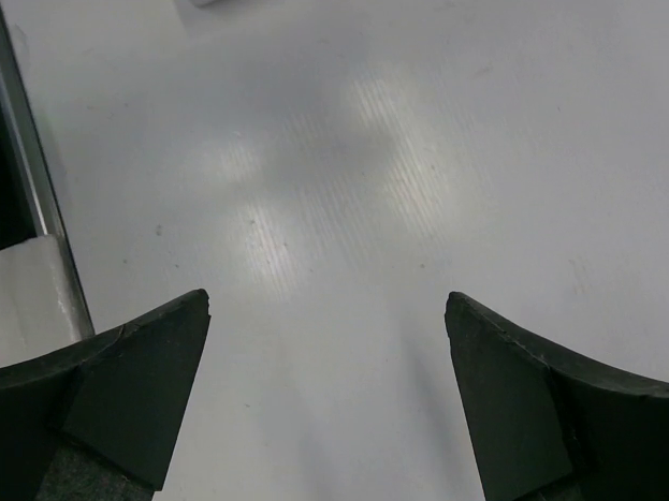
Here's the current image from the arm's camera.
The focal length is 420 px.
Of the two, the spot at pixel (551, 99) and the spot at pixel (99, 263), which is closest to the camera?
A. the spot at pixel (551, 99) B. the spot at pixel (99, 263)

A. the spot at pixel (551, 99)

How far off is the spot at pixel (563, 133) from whoever took this picture?
A. 56.5 cm B. 17.8 cm C. 31.7 cm D. 10.0 cm

C. 31.7 cm

If I'm looking through this camera, how far away is the spot at pixel (187, 115)?
A. 17.5 cm B. 36.7 cm

B. 36.7 cm

